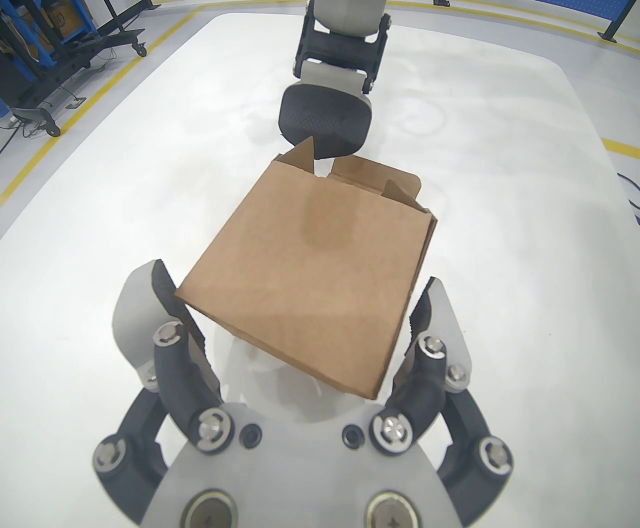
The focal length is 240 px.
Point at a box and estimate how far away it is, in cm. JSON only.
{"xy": [309, 279], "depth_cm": 9.3}
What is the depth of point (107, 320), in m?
0.169
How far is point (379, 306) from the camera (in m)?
0.089
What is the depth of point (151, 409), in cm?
7.5
